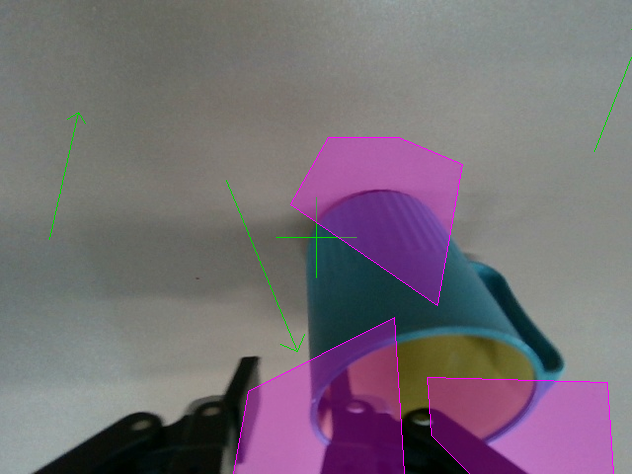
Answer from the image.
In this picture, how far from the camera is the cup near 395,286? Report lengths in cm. 13.0
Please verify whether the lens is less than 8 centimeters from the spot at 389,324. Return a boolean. False
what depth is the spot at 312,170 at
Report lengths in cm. 18.6
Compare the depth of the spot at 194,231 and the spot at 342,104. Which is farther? spot at 194,231
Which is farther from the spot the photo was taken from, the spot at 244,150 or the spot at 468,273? spot at 244,150
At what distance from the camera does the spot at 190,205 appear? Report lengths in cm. 19.2
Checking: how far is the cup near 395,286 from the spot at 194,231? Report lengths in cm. 11.7
